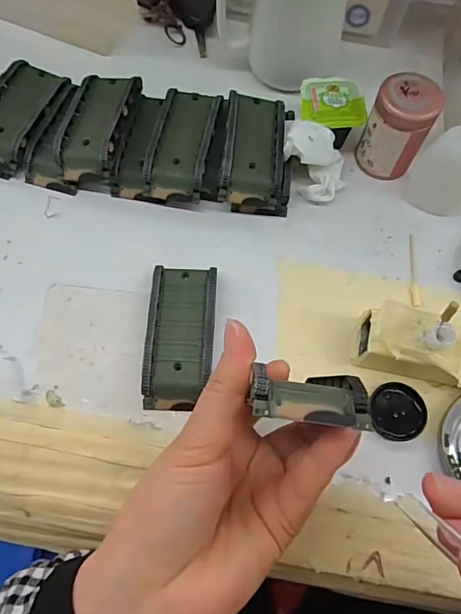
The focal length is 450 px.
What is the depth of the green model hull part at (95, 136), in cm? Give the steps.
Edge pixels: (116, 78), (74, 187)
Actual size ≈ 9.1 cm
Apparent size = √((116 - 74)² + (187 - 78)²) = 117 px
Distance from the camera = focal length × actual size / apparent size = 450 × 9.1 / 117 = 35.0 cm
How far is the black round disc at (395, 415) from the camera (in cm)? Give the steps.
Edge pixels: (398, 382), (398, 441)
Actual size ≈ 3.8 cm
Apparent size = 441 - 382 = 59 px
Distance from the camera = focal length × actual size / apparent size = 450 × 3.8 / 59 = 29.0 cm
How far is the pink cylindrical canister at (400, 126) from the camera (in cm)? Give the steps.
Edge pixels: (425, 76), (367, 175)
Actual size ≈ 8.7 cm
Apparent size = √((425 - 367)² + (175 - 76)²) = 115 px
Distance from the camera = focal length × actual size / apparent size = 450 × 8.7 / 115 = 34.0 cm
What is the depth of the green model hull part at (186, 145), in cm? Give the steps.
Edge pixels: (192, 93), (165, 200)
Actual size ≈ 8.6 cm
Apparent size = √((192 - 165)² + (200 - 93)²) = 110 px
Distance from the camera = focal length × actual size / apparent size = 450 × 8.6 / 110 = 35.2 cm
